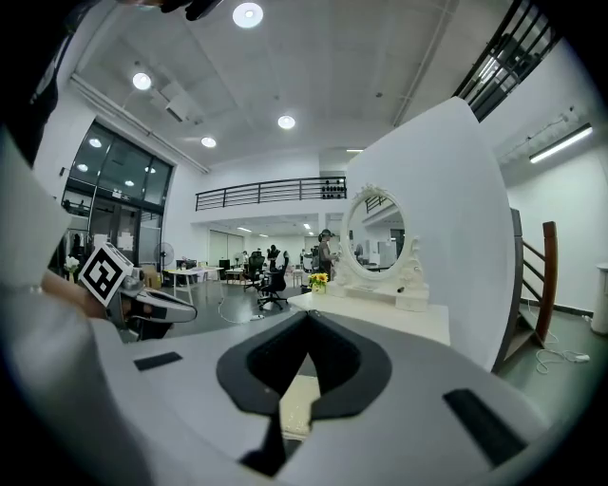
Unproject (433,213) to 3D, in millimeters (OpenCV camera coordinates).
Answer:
(916, -213, 845)

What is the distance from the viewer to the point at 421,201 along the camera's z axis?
976mm

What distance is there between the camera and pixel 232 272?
15.469ft

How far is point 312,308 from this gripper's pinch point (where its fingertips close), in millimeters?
807

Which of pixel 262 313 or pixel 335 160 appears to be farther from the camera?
pixel 335 160

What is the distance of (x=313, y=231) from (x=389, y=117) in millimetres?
5430

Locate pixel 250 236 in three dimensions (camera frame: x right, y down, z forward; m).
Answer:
(-2.646, -0.243, 6.299)

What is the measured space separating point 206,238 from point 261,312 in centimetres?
501.8

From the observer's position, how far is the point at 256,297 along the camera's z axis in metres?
3.233

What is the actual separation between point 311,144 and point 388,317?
19.102 ft

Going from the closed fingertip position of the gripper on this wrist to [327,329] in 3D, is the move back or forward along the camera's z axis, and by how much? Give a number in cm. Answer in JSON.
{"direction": "back", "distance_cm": 2.2}

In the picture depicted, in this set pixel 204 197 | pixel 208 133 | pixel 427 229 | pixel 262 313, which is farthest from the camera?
pixel 204 197

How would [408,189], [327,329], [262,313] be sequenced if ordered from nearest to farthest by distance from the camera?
[327,329] → [408,189] → [262,313]

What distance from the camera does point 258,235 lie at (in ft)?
20.563

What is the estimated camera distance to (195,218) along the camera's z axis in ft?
15.908

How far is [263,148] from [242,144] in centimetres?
81.3

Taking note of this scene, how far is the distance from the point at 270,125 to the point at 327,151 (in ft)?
7.482

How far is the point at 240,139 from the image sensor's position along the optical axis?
14.145 feet

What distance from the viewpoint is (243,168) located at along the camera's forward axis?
5003 mm

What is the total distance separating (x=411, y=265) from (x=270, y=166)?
553.3 centimetres

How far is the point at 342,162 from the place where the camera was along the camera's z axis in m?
5.314

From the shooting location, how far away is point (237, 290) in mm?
3768

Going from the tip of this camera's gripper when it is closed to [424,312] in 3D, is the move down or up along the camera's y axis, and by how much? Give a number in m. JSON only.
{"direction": "down", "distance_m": 0.327}

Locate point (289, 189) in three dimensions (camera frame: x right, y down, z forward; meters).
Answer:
(-0.651, -1.818, 4.750)

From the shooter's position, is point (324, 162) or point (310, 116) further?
point (324, 162)

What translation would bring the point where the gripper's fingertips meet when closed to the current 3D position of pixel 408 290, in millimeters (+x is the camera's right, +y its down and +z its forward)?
(602, 239, 628)

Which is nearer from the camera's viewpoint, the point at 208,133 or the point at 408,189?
the point at 408,189
